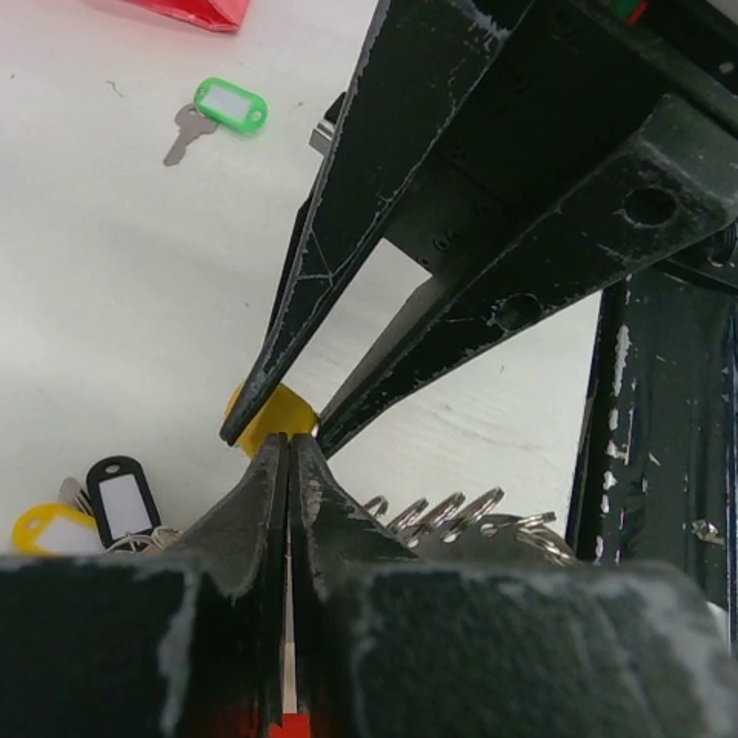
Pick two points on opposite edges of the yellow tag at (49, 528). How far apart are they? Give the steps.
Real span ≈ 3.0 cm
Endpoints: (13, 528), (96, 528)
Span in the image = 96 − 13 = 83 px
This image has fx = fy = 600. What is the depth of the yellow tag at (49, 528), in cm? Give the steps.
Depth = focal length × real span / span in the image = 600 × 3.0 / 83 = 21.7 cm
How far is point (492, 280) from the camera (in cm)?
12.2
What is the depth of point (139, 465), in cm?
24.0
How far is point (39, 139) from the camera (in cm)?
32.4
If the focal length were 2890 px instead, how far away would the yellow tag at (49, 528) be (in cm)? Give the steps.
Depth = focal length × real span / span in the image = 2890 × 3.0 / 83 = 104.5 cm
